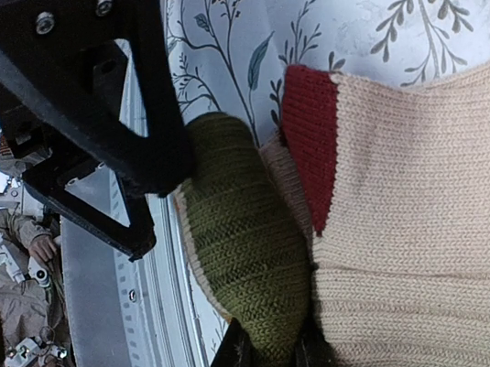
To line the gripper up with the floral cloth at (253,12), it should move 0 inches to the left and 4 inches up.
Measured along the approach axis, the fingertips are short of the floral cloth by 4 inches.
